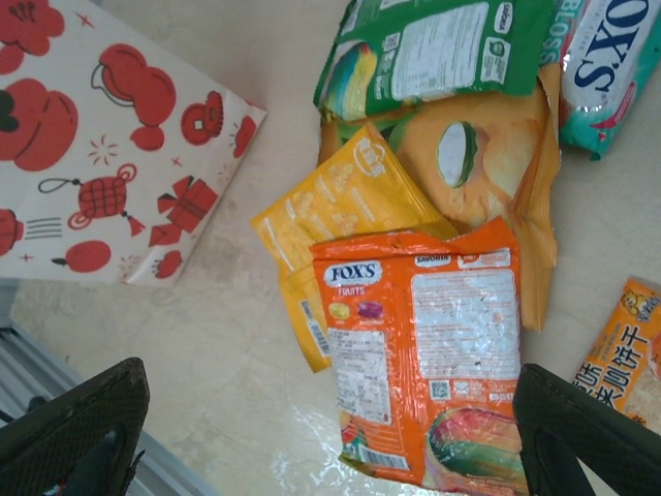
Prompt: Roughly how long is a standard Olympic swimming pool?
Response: 50 metres

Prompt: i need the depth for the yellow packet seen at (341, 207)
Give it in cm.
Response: I'd say 27.2 cm.

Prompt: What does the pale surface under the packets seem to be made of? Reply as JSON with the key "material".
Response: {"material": "stone or tile"}

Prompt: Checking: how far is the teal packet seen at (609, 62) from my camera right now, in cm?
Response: I'd say 22.4 cm.

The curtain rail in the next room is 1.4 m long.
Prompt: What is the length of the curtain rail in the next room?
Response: The curtain rail in the next room is 1.4 m long.

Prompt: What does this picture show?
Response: Several colourful snack and sweet packets lie on a pale, shiny surface beside a white item with red festive drawings, with two black gripper fingers at the bottom edge.

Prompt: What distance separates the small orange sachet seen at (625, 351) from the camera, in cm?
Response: I'd say 21.6 cm.

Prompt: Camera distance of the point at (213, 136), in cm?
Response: It's roughly 35.6 cm from the lens.

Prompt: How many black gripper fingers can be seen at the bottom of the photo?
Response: Two

